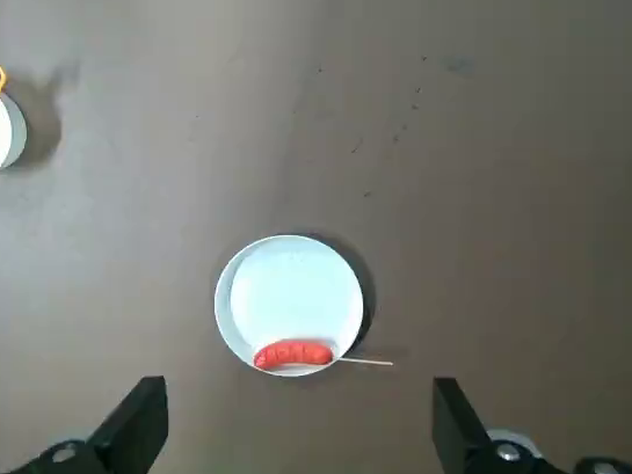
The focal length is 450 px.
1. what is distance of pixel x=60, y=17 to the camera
0.520 metres
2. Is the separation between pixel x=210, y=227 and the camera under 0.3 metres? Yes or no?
No
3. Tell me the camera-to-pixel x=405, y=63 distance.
0.514 metres
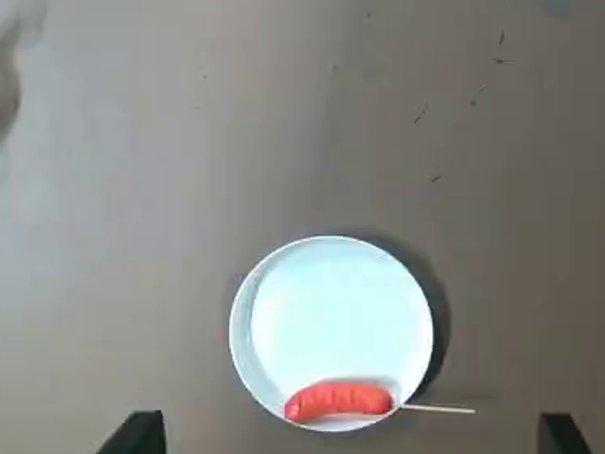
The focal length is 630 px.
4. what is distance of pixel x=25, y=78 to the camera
0.592 metres
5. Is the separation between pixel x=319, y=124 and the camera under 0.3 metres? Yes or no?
No
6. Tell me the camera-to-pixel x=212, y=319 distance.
0.606 metres
